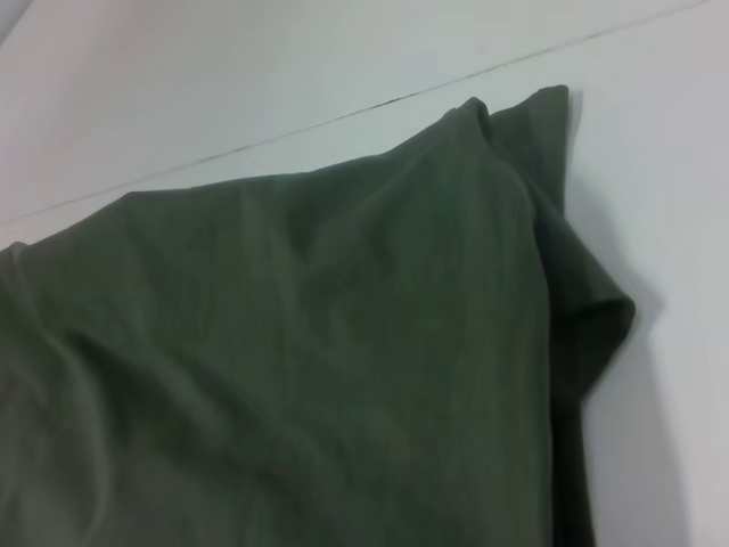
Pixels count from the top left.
Seen from the camera, the spot at pixel <78, 26> lies at a depth of 830 mm.
Seen from the camera, the spot at pixel <706, 298> lies at a depth of 236 mm.
Seen from the camera, the spot at pixel <516, 242> lies at a depth of 285 mm.
Seen from the camera, the spot at pixel <370, 58> lies at a depth of 441 mm.
Seen from the camera, the spot at pixel <696, 174> lies at a depth of 267 mm.
Seen from the camera, the spot at pixel <368, 48> lies at a depth of 451 mm.
Measured from the camera, the spot at pixel <371, 64> is 437 mm away.
Measured point to point, the spot at pixel <78, 26> and the spot at pixel <706, 298> are 812 mm apart.
